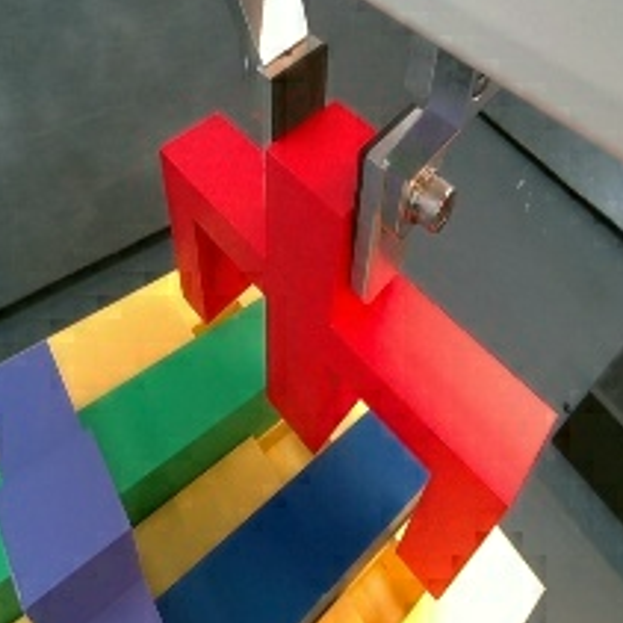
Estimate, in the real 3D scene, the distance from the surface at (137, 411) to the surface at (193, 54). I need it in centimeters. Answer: 26.0
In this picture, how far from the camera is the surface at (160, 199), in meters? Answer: 0.368
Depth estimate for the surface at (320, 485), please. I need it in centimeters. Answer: 20.0
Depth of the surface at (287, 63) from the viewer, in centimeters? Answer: 12.4
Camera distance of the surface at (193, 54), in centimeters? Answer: 37.8
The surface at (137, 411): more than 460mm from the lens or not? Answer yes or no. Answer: No
